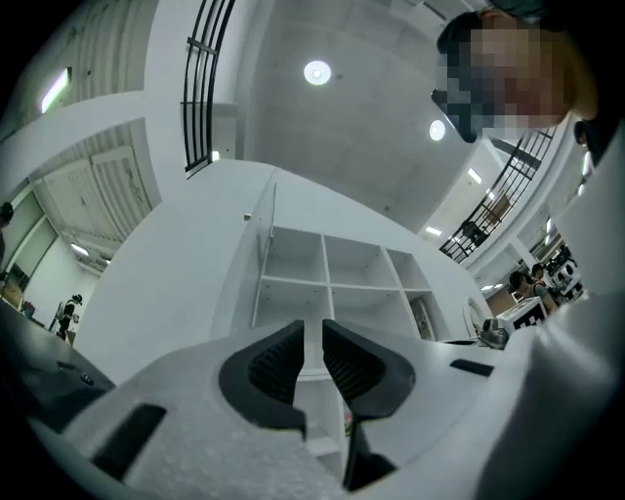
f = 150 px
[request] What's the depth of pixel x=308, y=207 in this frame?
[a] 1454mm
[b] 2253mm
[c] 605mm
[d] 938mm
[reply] a
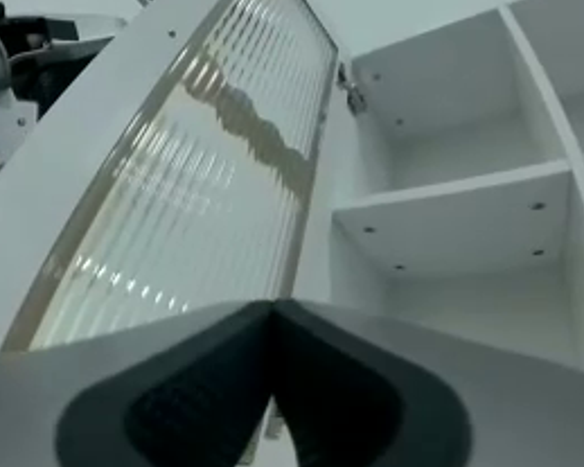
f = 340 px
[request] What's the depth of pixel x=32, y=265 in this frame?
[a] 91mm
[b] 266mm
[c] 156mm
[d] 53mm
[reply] c
